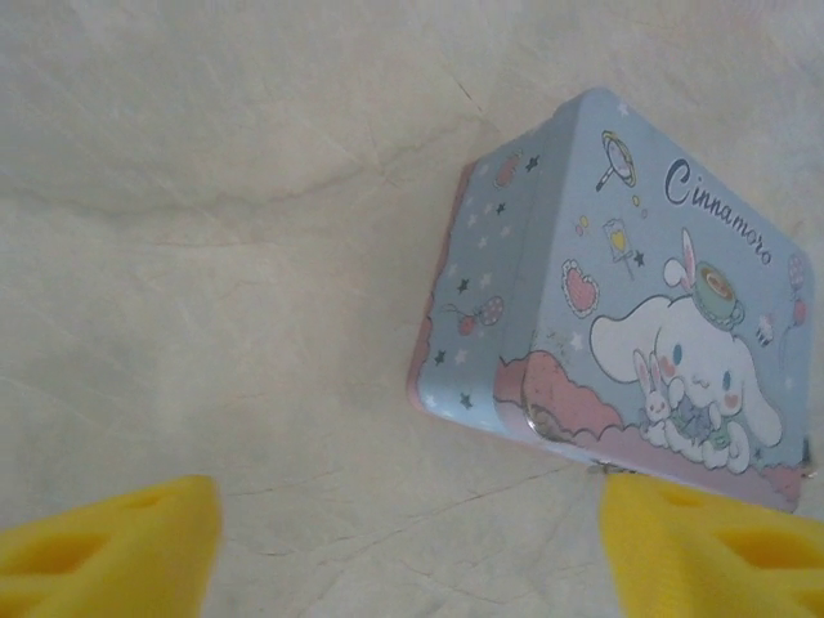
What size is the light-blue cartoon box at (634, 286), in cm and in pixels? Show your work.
True size ≈ 18.3 cm
Edge pixels: (446, 236), (811, 333)
Size in pixels = √((811 − 446)² + (333 − 236)²) = 378 px
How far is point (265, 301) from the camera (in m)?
0.19
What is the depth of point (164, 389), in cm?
16.9
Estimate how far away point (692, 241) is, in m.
0.20
